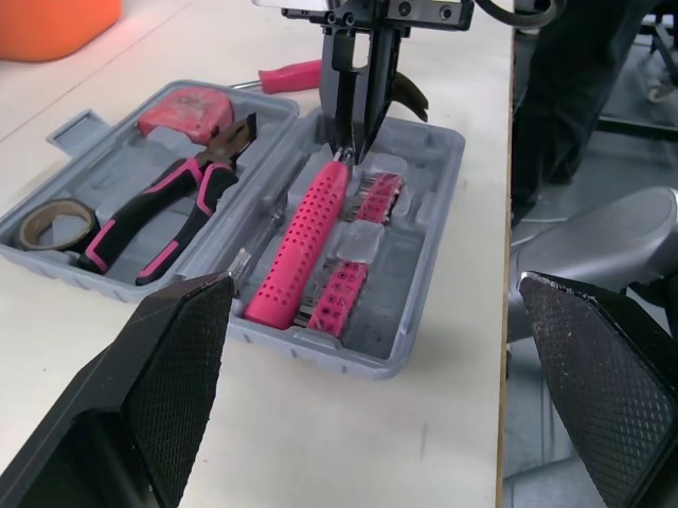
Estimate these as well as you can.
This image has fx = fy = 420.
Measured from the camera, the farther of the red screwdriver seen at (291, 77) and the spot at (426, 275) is the red screwdriver seen at (291, 77).
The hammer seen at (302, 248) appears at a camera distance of 22 centimetres.
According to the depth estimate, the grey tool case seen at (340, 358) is 18 centimetres from the camera.
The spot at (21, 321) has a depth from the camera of 21 centimetres.
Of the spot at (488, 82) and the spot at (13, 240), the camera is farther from the spot at (488, 82).
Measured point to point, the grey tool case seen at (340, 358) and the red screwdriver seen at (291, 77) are 28 centimetres apart.
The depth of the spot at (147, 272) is 22 centimetres.
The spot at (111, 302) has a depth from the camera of 22 centimetres.
